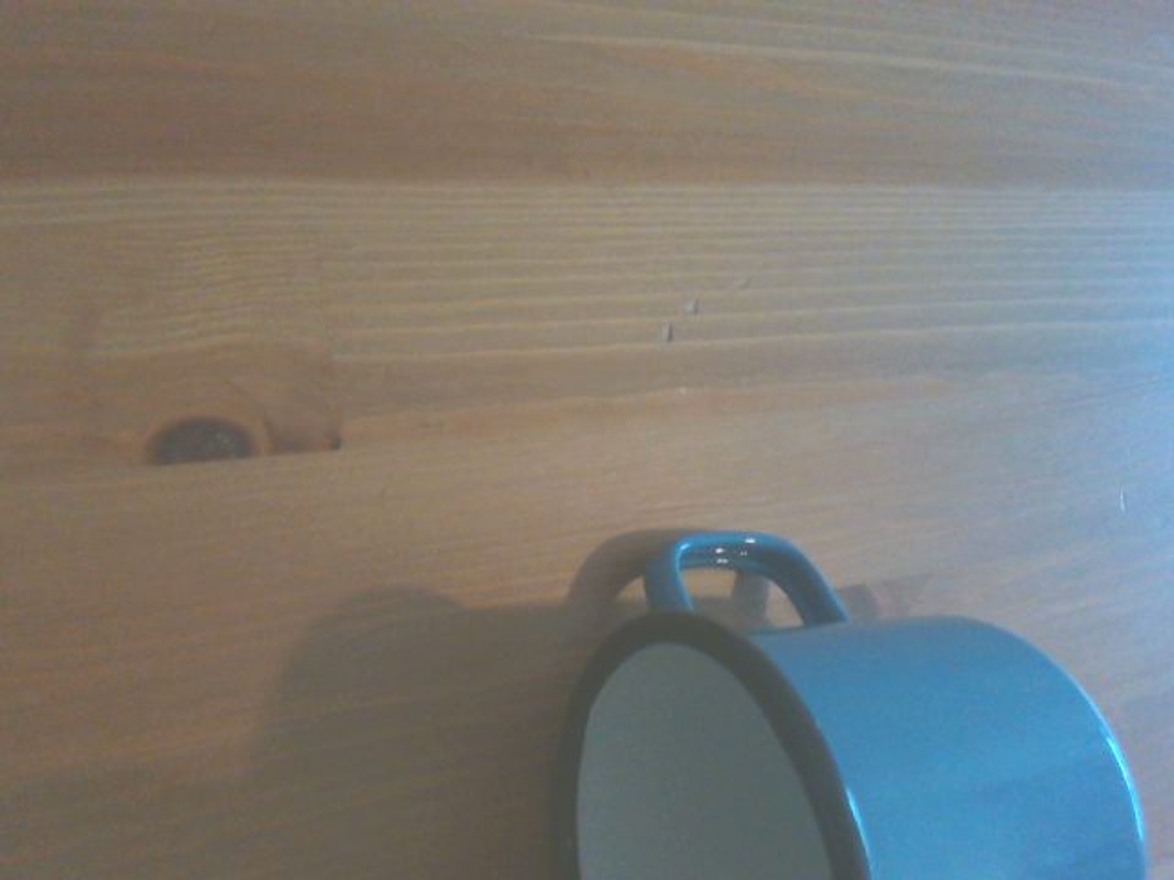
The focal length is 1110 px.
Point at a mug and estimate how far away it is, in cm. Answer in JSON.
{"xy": [833, 747], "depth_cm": 17.6}
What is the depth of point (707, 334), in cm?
27.4
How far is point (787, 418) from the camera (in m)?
0.28
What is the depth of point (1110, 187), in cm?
34.8
